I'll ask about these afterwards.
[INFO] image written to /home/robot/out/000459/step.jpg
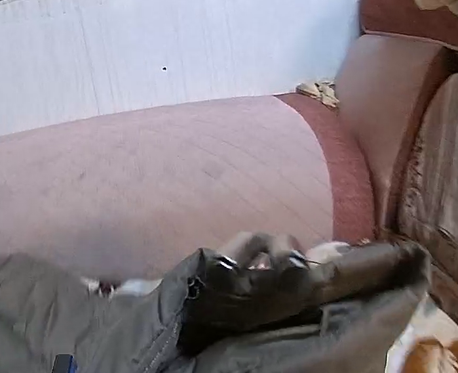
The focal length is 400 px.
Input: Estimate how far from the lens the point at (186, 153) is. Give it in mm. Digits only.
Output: 594
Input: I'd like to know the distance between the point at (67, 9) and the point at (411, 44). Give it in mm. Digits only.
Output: 635
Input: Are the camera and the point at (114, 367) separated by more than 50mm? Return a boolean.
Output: True
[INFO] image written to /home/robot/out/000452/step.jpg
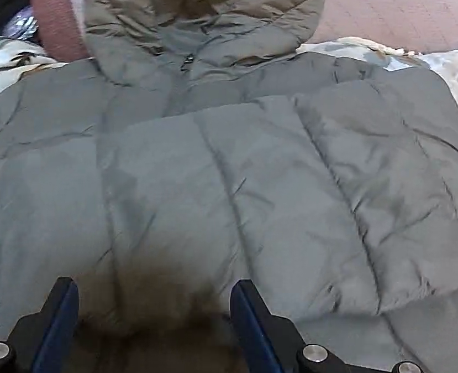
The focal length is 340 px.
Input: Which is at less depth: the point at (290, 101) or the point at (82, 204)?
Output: point at (82, 204)
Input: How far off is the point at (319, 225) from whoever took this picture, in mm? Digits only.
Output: 174
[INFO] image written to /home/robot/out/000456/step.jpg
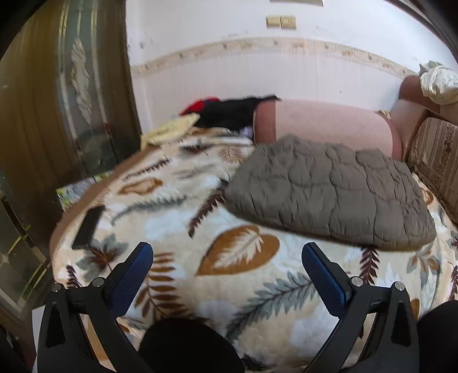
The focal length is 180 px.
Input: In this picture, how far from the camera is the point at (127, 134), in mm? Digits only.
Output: 1030
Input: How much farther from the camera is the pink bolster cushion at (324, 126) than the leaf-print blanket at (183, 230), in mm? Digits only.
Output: 313
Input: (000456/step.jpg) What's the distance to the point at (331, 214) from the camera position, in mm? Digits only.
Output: 298
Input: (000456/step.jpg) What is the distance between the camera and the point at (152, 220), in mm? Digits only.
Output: 375
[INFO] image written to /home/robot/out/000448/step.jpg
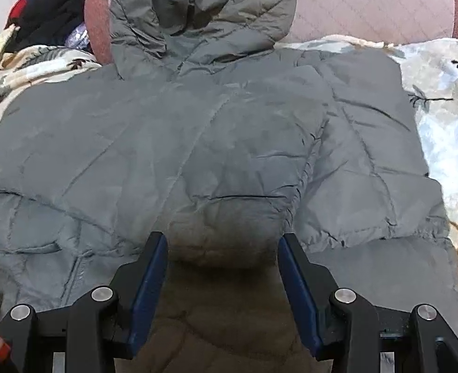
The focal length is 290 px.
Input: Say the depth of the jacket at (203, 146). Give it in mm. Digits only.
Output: 164
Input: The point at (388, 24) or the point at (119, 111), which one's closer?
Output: point at (119, 111)
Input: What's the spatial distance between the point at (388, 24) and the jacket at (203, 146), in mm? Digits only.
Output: 379
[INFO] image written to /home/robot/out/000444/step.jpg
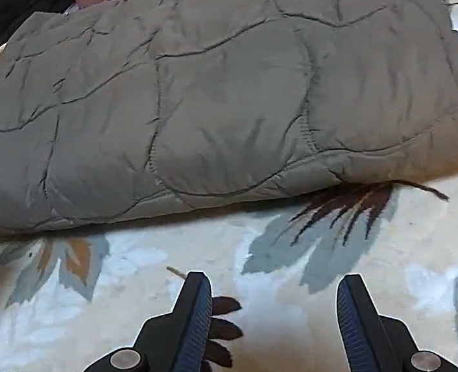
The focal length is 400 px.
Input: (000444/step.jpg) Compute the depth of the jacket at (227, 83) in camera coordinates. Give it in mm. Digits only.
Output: 228
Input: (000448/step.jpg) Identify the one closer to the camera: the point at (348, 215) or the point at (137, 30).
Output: point at (348, 215)
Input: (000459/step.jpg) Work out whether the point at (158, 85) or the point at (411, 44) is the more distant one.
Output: point at (158, 85)
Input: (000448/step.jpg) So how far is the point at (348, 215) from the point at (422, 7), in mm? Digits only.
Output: 395
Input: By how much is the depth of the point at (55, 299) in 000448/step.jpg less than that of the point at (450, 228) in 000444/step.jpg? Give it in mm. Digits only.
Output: 41
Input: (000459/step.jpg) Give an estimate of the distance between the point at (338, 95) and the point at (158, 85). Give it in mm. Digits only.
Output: 362
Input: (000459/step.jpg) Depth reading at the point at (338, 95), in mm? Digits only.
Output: 792
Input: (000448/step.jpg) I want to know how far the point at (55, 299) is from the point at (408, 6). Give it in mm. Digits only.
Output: 540
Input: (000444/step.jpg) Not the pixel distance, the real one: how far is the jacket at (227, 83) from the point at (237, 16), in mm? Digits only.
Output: 55
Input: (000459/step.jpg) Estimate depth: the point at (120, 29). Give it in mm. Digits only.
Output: 729
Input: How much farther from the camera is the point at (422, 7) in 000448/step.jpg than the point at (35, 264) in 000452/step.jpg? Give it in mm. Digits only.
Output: 149
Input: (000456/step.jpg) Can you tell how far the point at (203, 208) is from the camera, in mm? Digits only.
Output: 395
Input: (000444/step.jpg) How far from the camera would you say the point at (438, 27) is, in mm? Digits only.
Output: 211
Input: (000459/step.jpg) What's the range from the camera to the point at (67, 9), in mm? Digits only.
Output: 691
